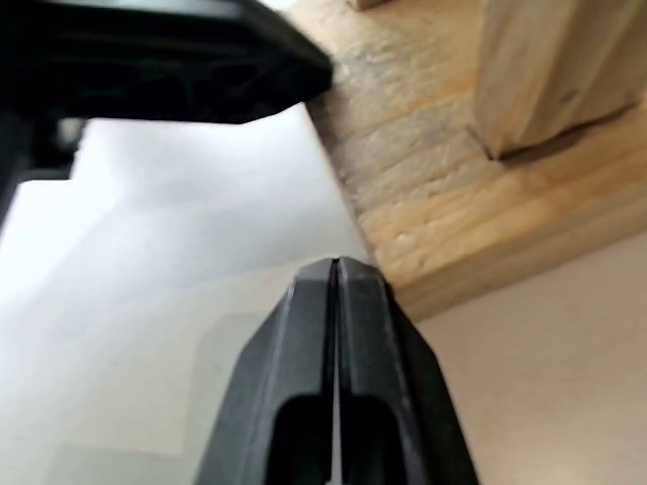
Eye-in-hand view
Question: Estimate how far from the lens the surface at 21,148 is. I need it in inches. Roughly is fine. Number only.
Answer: 3

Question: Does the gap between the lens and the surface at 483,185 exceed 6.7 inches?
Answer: No.

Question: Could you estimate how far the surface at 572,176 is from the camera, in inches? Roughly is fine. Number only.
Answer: 3

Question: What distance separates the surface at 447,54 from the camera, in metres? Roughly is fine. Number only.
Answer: 0.10

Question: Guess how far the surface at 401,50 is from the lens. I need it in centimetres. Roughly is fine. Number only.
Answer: 11

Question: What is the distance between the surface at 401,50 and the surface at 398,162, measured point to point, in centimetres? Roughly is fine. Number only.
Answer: 5

